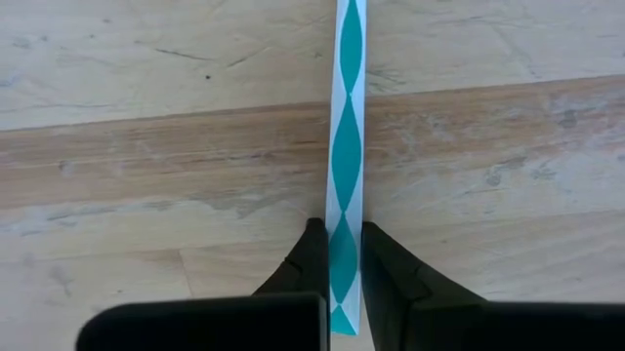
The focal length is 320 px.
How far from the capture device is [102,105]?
3.46 inches

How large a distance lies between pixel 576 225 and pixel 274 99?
105 millimetres

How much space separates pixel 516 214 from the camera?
10.1 cm

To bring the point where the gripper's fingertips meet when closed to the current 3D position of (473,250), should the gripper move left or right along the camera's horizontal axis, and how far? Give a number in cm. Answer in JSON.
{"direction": "right", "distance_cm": 4.3}

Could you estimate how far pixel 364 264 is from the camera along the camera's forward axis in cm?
8.7

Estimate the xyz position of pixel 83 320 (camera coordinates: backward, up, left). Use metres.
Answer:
(-0.121, -0.055, 0.089)

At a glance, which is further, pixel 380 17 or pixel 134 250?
pixel 134 250

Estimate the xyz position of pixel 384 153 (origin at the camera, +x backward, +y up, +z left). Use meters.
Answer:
(-0.093, 0.007, -0.020)

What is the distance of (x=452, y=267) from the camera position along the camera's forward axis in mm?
109

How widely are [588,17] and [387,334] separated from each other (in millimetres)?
92

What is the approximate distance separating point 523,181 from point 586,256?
40mm

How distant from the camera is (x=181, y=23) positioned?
0.262 feet

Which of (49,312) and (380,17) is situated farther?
(49,312)

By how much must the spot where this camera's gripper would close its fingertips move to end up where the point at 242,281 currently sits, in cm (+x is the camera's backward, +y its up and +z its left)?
(-0.3, -1.7, 3.6)

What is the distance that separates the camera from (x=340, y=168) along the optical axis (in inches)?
3.58

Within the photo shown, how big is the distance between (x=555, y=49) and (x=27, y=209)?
0.535 ft

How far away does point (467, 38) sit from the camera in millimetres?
81

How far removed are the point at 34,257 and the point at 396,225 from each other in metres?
0.125

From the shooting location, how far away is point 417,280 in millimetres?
66

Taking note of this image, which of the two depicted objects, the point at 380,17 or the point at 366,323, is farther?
the point at 366,323

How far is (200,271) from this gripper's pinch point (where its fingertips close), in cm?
5.2

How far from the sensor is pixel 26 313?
119 millimetres

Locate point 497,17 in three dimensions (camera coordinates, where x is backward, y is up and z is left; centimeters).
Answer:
(-7.9, 4.1, -4.6)

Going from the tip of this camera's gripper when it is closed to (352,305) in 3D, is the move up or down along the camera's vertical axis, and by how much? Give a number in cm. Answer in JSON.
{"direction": "down", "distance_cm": 2.0}

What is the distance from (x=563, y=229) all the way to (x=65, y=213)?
0.163 m
